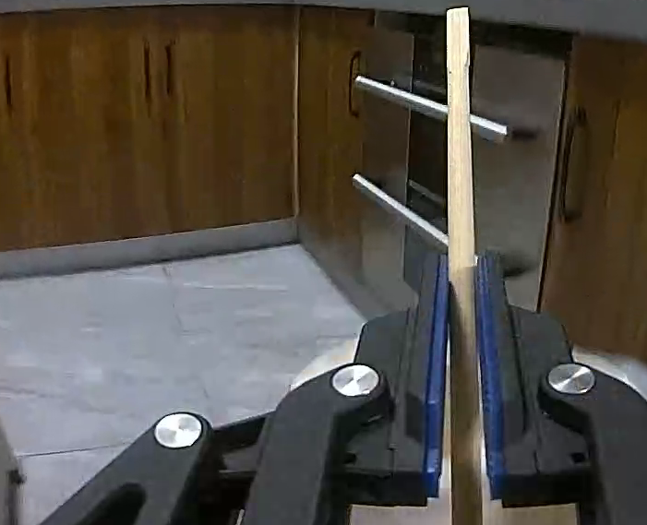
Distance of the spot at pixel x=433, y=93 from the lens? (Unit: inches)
The spot at pixel x=433, y=93 sits about 36 inches away.
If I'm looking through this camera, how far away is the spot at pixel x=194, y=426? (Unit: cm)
Approximately 8 centimetres.
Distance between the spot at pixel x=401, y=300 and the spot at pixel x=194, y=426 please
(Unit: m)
Just about 1.13 metres.
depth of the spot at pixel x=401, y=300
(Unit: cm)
Estimated at 120 centimetres.
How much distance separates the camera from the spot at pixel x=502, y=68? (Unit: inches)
I'd say 29 inches.
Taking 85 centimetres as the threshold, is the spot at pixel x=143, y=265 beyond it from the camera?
Yes
